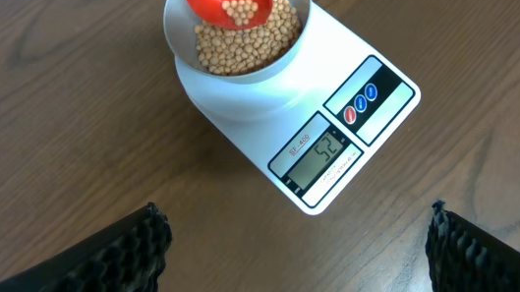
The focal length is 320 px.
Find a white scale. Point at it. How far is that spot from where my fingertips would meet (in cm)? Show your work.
Where the fingertips would meet: at (297, 228), depth: about 9.5 cm
White scale: at (310, 120), depth: about 28.7 cm
Ahead = object depth - fingertip depth = 28.7 - 9.5 = 19.2 cm
Right of the fingertips: about 0.9 cm
Down from the fingertips: about -2.9 cm
Distance = sqrt(ahead^2 + right^2 + down^2) = sqrt(19.2^2 + 0.9^2 + (-2.9)^2) = 19.4 cm
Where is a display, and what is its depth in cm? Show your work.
Position in the image: (322, 152)
Opposite edges: (294, 182), (336, 139)
Span in the image = sqrt((336 - 294)^2 + (182 - 139)^2) = 60 px
True span: about 5.2 cm
Distance = focal length * true span / span in the image = 320 * 5.2 / 60 = 27.7 cm
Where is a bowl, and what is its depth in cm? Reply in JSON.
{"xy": [181, 20], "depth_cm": 26.8}
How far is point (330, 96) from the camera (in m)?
0.29
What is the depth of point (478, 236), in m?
0.08
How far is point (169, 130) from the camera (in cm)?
32.0
